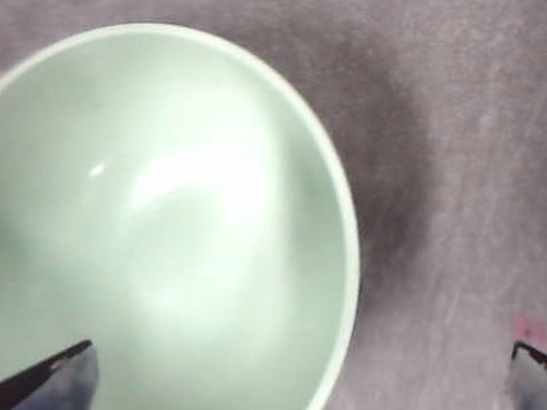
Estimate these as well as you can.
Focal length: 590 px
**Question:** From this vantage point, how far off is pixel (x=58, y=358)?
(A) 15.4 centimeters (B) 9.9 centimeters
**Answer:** B

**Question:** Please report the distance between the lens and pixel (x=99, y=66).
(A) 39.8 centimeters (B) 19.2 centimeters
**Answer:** B

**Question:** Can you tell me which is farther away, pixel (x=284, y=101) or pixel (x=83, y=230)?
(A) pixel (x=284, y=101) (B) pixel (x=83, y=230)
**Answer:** B

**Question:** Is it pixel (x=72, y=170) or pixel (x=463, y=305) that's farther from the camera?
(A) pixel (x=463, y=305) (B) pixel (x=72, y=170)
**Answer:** B

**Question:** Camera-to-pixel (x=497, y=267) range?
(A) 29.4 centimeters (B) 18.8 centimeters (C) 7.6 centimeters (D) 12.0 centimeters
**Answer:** B

